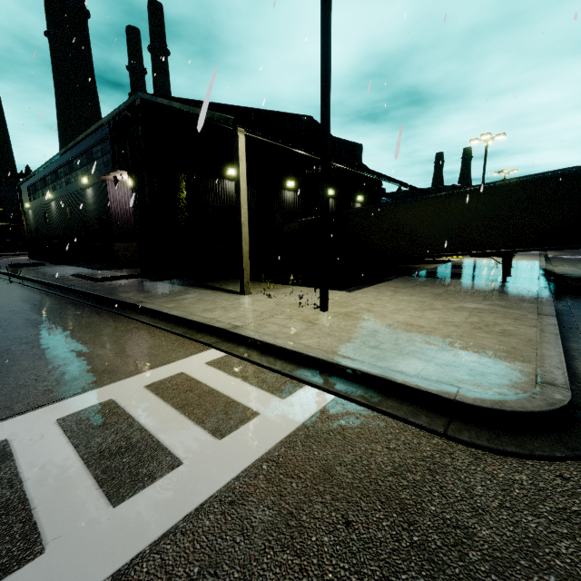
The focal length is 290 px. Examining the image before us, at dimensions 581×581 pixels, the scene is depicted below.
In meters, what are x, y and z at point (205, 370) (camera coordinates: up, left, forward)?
(-1.34, 1.42, 4.85)

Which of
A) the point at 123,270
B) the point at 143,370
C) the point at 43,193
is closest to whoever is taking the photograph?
the point at 143,370

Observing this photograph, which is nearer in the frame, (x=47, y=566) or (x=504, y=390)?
(x=47, y=566)

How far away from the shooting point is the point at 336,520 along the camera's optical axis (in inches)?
88.8

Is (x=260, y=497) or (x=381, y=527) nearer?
(x=381, y=527)

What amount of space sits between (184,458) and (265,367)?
2108 millimetres

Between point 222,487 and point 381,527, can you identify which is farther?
point 222,487

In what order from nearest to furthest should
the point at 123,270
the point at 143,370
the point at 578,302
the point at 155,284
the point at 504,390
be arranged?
the point at 504,390 → the point at 143,370 → the point at 578,302 → the point at 155,284 → the point at 123,270

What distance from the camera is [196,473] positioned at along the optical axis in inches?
107

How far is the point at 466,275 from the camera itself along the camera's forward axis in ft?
46.5

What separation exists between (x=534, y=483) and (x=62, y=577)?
371 cm

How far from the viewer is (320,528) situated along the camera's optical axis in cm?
219

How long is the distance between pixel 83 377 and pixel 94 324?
11.3ft

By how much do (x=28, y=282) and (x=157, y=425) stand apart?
54.5 feet

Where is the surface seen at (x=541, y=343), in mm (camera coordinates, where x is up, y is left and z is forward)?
(-931, -4401, 5094)

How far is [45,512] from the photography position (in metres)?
2.35

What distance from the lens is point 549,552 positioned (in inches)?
79.2

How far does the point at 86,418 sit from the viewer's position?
3600 millimetres

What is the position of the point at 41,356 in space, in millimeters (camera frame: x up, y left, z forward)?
(-1251, 4738, 5523)

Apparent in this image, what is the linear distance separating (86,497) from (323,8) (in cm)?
919

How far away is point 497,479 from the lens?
2.62 m

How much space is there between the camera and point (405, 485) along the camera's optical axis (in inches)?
101

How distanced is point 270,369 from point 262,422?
54.0 inches
